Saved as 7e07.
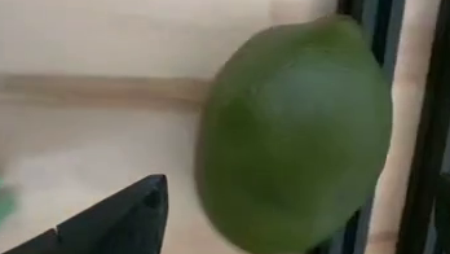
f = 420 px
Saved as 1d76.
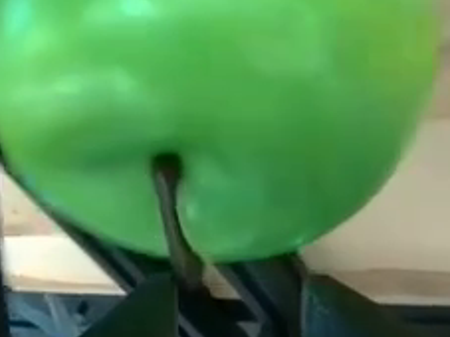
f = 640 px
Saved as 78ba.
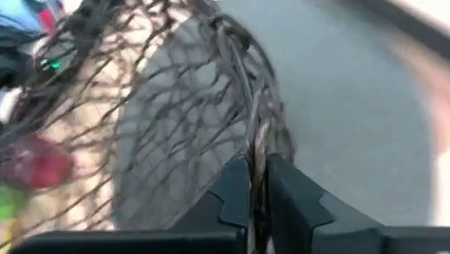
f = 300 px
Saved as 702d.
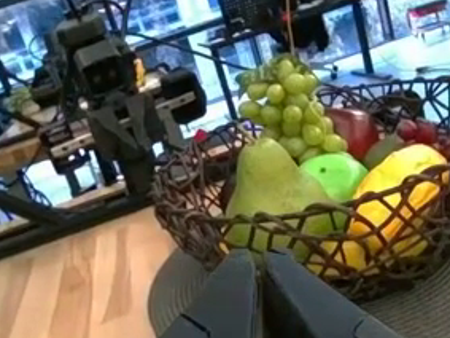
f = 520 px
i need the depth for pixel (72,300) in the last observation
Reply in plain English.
The camera is separated from pixel (72,300) in the last observation by 55.4 cm.
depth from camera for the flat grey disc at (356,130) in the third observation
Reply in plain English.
Seen from the camera, the flat grey disc at (356,130) in the third observation lies at a depth of 24.4 cm.
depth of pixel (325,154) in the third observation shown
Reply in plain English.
From the lens, pixel (325,154) in the third observation shown is about 25.6 cm away.
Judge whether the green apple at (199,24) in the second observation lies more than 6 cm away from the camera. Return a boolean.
true
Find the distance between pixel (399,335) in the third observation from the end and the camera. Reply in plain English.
Pixel (399,335) in the third observation from the end lies at roughly 8.1 cm from the camera.
